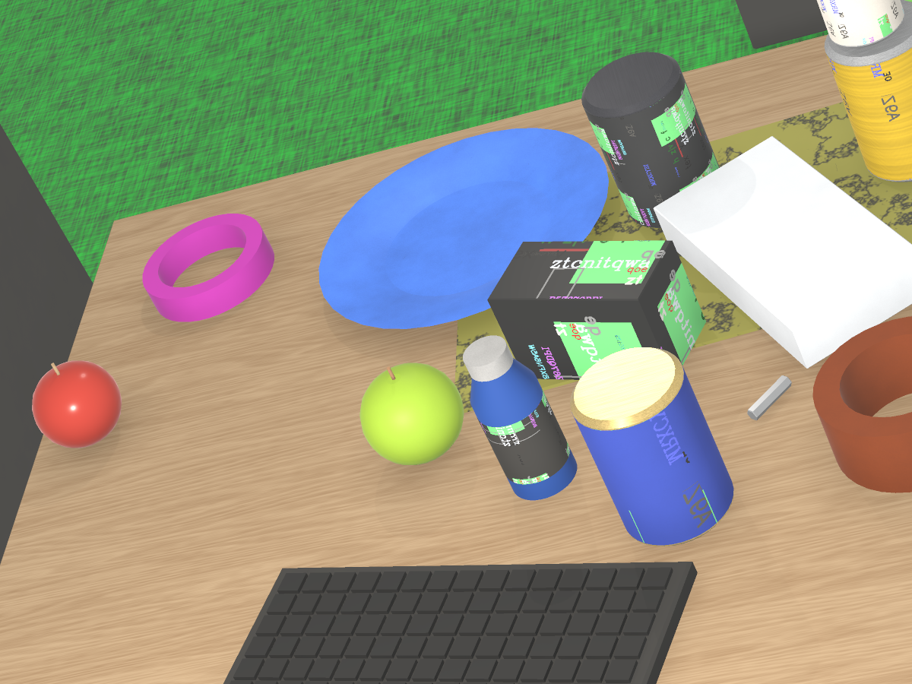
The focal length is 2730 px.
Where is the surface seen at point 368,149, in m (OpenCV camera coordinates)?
(-0.117, -0.256, 3.632)

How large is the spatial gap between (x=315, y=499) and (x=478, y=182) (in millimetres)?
339

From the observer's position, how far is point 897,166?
1.904m

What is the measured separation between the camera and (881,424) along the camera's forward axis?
5.450 ft

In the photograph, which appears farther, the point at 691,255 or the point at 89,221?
the point at 89,221

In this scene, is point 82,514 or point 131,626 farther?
point 82,514

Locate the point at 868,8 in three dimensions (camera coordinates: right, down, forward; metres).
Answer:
(0.278, -0.224, 1.839)

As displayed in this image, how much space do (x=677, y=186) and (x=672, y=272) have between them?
0.135 meters

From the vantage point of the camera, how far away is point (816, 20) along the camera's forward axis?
3.424 meters

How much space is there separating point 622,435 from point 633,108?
33.8 cm

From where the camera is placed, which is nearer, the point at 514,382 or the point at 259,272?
the point at 514,382

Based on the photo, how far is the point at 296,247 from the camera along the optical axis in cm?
215.4

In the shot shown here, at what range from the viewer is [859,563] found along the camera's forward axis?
1.647 metres

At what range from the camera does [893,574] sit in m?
1.629

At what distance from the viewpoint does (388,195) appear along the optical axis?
2132 mm

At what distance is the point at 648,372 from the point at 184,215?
68.0cm

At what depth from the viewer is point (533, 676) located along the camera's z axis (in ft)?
5.421
